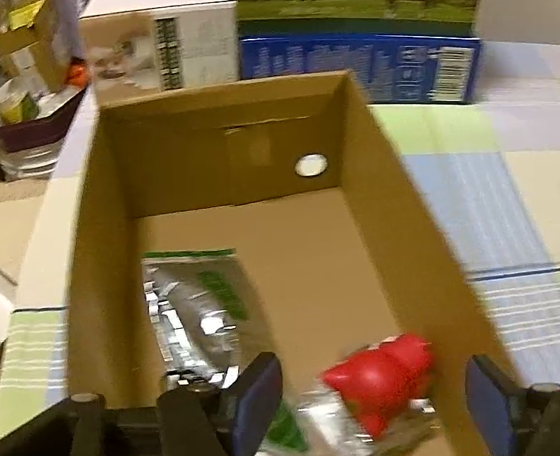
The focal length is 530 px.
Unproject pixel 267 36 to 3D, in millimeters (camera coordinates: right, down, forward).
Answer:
(-19, -211, 560)

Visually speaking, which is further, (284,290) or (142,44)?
(142,44)

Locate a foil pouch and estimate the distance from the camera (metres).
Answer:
(197, 305), 0.366 metres

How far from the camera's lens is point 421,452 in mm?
317

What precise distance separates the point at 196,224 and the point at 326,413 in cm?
22.5

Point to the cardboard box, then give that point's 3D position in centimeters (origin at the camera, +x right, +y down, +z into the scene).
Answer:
(426, 241), at (8.9, 0.8, 31.2)

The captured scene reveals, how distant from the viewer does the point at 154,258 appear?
0.406 metres

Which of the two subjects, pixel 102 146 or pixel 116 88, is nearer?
pixel 102 146

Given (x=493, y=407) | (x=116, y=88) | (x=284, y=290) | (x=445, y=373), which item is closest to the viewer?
(x=493, y=407)

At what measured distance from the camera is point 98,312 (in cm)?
31.7

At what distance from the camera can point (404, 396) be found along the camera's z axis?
0.298m

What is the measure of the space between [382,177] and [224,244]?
160 mm

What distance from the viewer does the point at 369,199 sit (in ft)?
1.373

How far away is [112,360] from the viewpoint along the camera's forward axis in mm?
323

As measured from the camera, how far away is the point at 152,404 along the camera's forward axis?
35.7 cm

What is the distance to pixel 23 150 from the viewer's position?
1089 mm

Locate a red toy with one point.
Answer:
[384, 379]

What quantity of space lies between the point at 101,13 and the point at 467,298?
1.631 feet

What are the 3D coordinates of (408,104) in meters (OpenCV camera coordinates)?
(0.154, -0.152, 0.619)

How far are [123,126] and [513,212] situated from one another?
372mm
